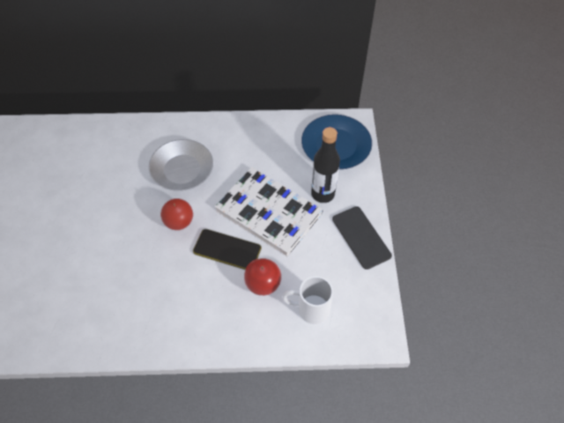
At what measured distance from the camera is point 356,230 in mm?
1455

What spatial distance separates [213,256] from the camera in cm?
141.5

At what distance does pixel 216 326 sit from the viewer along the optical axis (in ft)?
4.366

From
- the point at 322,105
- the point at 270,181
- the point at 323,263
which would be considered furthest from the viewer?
the point at 322,105

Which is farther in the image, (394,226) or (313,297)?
(394,226)

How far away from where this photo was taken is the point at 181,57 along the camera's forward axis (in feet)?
5.858

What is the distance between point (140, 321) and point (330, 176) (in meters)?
0.531

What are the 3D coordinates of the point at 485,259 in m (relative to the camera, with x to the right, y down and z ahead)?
(0.779, 0.184, 2.357)

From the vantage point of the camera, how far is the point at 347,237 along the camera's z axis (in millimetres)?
1444

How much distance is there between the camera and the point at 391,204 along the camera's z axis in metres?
2.491

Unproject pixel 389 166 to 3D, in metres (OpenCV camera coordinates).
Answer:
(0.452, -0.191, 2.594)

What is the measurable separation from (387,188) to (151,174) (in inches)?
49.84

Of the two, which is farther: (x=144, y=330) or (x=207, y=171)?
(x=207, y=171)

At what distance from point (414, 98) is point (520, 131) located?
484mm

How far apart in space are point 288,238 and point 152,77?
2.453 ft

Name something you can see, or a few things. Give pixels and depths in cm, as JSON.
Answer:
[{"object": "book", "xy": [269, 211], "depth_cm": 146.6}]

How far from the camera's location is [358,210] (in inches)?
58.49

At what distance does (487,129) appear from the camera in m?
2.708
